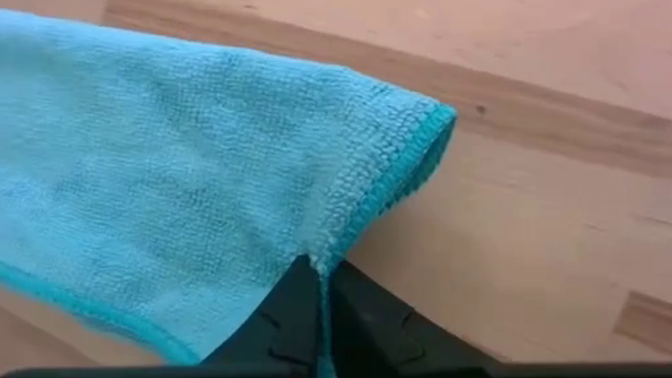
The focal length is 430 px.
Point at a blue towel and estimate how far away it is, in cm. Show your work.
Pixel: (121, 167)
Edge pixels: (118, 332), (166, 38)
Apparent span = √((166 − 118)² + (332 − 38)²) = 298 px
Physical span ≈ 9.5 cm
Distance = focal length × physical span / apparent span = 430 × 9.5 / 298 = 13.7 cm
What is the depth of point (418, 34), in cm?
12.1
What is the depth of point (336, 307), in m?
0.089
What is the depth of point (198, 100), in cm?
12.8
